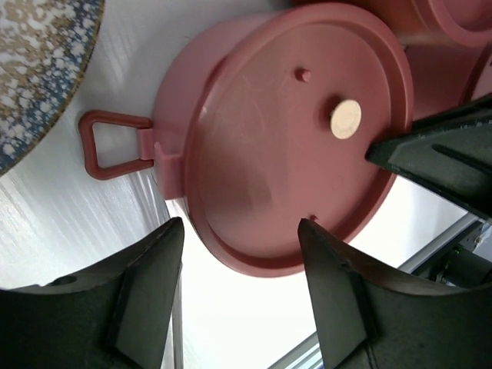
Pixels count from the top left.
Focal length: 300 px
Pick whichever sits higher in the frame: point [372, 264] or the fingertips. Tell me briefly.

In the frame, the fingertips appear higher than point [372, 264].

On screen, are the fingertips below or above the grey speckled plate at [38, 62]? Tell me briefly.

In the frame, the fingertips are below the grey speckled plate at [38, 62].

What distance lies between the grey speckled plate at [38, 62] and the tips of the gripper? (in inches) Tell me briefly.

The fingertips are 5 in from the grey speckled plate at [38, 62].

